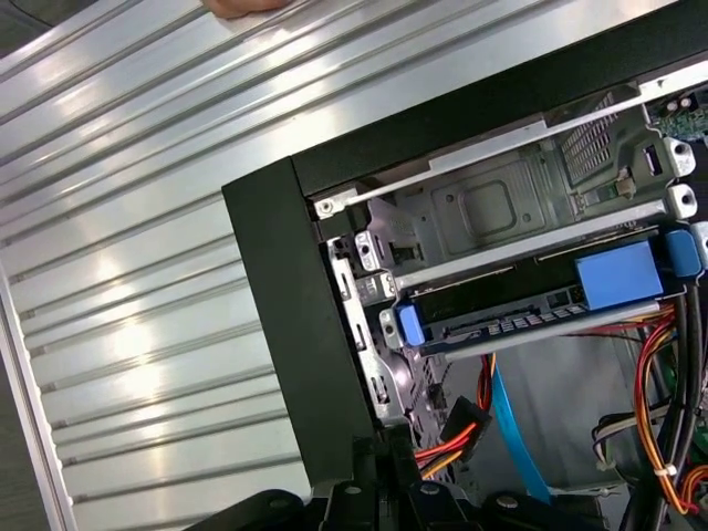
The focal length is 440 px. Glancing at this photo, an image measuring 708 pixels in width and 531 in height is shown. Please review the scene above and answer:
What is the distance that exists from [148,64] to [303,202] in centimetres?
31.3

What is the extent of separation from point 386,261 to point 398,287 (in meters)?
0.021

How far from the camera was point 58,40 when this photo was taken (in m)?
0.417

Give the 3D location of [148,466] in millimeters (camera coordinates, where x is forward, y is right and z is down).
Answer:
(416, -197, 189)

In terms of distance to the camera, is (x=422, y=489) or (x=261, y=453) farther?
(x=261, y=453)

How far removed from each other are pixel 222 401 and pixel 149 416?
8.3 centimetres

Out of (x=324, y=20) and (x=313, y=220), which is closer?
(x=313, y=220)

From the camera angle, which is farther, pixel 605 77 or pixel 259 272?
pixel 259 272

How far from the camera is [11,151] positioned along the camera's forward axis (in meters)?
0.441

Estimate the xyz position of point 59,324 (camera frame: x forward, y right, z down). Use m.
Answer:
(0.442, -0.301, 0.056)

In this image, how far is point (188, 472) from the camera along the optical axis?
0.404 m

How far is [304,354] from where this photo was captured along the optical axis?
185mm

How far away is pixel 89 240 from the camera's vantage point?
426 millimetres

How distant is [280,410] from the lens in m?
0.379

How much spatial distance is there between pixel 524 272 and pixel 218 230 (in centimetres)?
28.6

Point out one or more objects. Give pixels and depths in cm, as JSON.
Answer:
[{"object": "disk", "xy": [520, 322], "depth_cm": 18.3}]

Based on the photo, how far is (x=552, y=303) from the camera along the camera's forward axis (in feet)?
0.580

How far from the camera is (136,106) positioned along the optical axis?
0.400m
